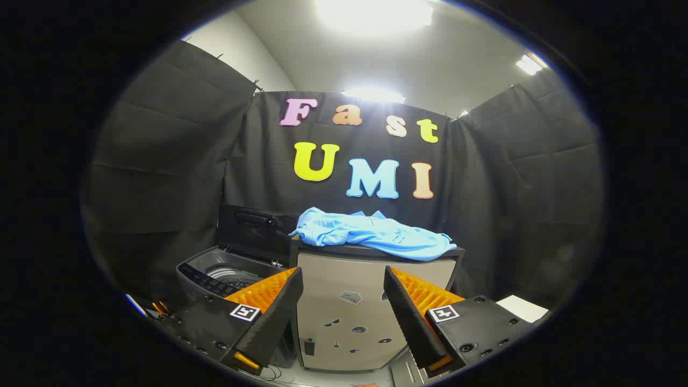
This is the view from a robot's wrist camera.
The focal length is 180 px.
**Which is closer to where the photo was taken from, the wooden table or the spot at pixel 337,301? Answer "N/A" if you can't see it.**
N/A

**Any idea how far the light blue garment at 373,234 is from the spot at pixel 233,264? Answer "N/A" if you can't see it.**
63.7 cm

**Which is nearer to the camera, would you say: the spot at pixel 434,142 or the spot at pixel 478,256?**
The spot at pixel 478,256

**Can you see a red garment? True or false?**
False

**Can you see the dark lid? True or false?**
True

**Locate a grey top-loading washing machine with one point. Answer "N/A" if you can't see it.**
226,274

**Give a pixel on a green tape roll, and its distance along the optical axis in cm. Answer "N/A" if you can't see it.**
N/A

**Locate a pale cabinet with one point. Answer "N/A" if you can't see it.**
349,312

